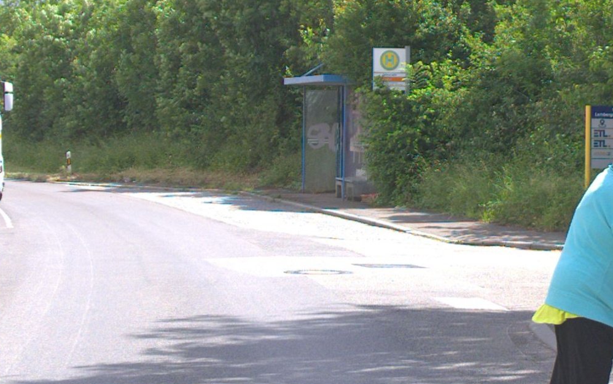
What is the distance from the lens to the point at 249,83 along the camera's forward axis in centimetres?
6217

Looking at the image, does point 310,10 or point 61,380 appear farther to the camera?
point 310,10

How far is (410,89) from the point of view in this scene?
45549mm

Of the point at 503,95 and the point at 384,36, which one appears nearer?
the point at 503,95

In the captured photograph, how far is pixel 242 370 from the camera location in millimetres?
13489

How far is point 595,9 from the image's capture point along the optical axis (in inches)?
1637

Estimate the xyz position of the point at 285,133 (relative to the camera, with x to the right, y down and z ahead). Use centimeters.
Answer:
(-61, -171, 6142)

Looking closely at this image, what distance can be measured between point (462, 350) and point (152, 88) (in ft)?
207

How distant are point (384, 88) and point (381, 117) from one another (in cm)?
109

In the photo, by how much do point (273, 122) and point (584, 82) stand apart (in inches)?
845

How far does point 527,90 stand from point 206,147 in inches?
1006

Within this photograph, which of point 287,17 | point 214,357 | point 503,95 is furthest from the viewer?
point 287,17

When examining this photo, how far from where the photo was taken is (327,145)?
52.4m

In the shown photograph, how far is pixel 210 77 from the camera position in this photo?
233 feet

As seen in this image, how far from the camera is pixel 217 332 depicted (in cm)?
1621

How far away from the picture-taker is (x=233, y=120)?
67718 mm

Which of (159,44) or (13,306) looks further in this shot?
(159,44)

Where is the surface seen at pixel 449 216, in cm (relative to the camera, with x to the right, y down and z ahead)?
(271, 48, 3997)

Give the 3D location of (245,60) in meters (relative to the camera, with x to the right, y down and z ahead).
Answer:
(-1.79, -3.88, 62.46)

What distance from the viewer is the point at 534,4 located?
46.3 m

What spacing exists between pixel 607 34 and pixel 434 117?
7521 millimetres

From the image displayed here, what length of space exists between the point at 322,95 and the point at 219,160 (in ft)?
52.3

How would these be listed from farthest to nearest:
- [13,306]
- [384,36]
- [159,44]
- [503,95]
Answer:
[159,44] → [384,36] → [503,95] → [13,306]
